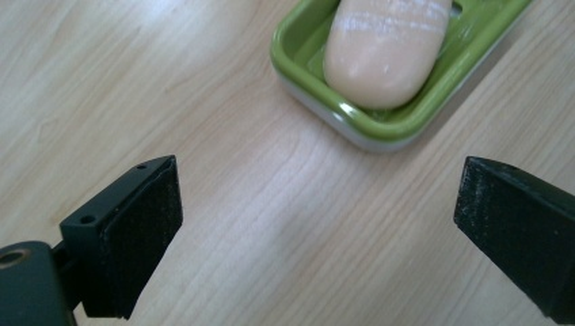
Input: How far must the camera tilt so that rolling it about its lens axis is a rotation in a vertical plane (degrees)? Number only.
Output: 74
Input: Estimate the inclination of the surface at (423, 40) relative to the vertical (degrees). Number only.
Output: 72
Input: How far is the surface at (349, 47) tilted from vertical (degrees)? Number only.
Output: 78
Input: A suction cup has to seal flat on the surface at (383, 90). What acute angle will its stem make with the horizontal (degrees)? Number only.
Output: 55
